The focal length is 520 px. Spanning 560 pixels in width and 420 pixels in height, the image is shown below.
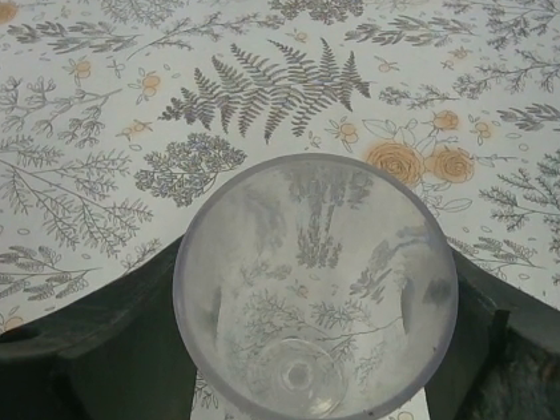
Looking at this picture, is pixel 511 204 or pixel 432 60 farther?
pixel 432 60

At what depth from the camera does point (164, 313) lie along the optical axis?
9.0cm

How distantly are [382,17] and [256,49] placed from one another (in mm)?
111

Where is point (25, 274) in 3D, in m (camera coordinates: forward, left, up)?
(0.331, 0.156, -0.039)

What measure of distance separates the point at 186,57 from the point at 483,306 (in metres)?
0.37

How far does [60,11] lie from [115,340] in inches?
17.34

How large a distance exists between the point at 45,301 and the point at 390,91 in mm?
274

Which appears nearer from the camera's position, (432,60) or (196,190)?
(196,190)

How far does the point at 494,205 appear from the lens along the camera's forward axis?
338mm

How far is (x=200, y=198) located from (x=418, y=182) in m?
0.15

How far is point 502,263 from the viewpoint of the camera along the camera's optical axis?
0.32m

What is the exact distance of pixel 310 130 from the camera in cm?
37.3

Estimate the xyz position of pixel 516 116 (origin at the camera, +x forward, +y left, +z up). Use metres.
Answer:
(0.371, -0.175, 0.069)

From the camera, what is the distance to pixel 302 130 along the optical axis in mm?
373

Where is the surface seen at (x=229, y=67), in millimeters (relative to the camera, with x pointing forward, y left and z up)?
(405, 39, 112)

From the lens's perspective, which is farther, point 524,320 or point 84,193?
point 84,193

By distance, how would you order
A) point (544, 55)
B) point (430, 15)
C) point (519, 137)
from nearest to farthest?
1. point (519, 137)
2. point (544, 55)
3. point (430, 15)

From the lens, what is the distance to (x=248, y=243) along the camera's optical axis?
12.4 centimetres

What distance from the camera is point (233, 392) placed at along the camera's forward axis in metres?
0.10

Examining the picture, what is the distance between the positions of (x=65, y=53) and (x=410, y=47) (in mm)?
277

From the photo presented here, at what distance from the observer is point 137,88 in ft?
1.31

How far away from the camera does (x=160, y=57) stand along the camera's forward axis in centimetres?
41.3

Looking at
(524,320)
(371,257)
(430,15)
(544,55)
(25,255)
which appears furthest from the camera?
(430,15)
